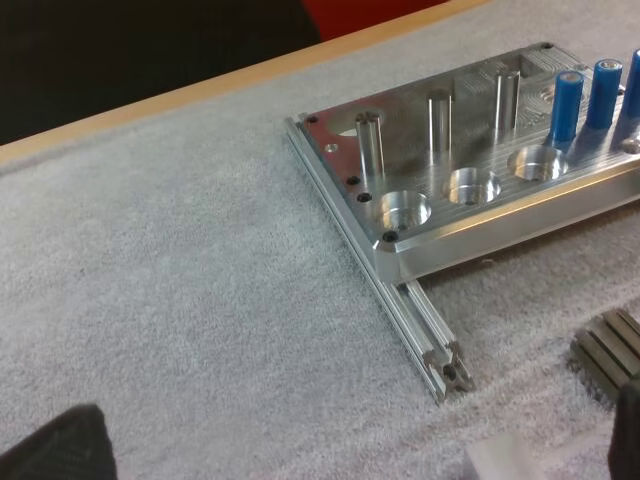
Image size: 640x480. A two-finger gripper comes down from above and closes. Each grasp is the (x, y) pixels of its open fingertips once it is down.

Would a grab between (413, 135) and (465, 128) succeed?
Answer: Yes

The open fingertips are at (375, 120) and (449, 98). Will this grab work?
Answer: No

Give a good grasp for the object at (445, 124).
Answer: [[412, 134], [466, 130]]

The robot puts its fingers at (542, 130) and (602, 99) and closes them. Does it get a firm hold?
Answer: No

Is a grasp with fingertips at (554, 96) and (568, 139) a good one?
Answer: Yes

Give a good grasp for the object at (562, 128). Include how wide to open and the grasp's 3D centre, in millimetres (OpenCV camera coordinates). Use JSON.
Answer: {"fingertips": [[540, 103], [591, 130]], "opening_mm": 46, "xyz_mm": [160, -93, 424]}

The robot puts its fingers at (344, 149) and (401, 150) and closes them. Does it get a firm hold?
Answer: Yes

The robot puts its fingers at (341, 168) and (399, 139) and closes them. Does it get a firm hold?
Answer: Yes

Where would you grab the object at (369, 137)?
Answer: [[344, 158], [397, 150]]

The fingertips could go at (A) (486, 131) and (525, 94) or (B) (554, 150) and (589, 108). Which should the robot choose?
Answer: A

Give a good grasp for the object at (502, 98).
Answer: [[477, 119], [531, 104]]

